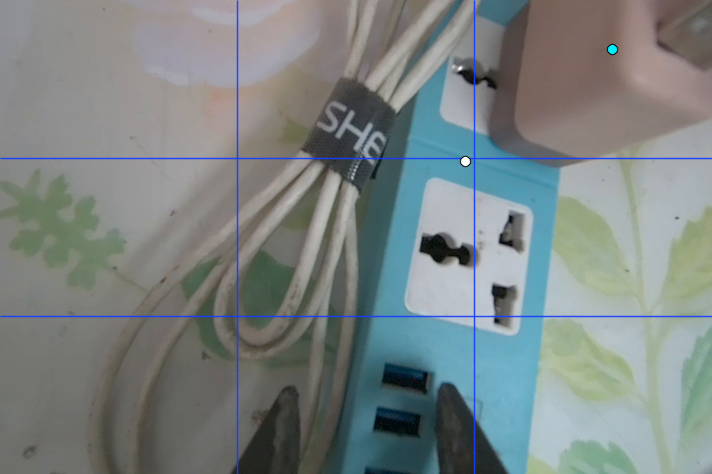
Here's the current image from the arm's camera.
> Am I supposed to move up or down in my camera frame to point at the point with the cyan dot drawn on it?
up
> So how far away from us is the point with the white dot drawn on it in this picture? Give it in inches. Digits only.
4.3
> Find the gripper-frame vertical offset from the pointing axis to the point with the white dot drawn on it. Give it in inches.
up: 1.7
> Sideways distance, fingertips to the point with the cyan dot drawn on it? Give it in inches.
right: 1.8
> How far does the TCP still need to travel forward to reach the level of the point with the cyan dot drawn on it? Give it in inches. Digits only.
0.6
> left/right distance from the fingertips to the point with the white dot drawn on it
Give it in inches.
right: 1.0
